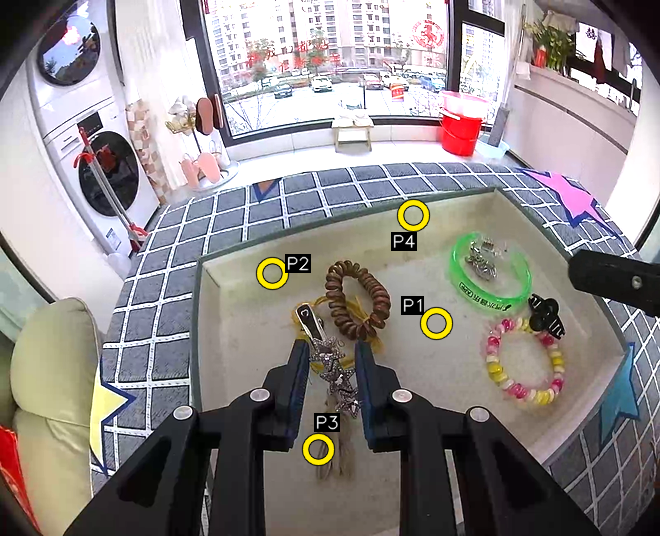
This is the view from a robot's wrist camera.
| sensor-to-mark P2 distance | 19 centimeters |
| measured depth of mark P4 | 20 centimeters |
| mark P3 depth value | 12 centimeters |
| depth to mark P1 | 16 centimeters |
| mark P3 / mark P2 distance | 13 centimeters |
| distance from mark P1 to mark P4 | 9 centimeters |
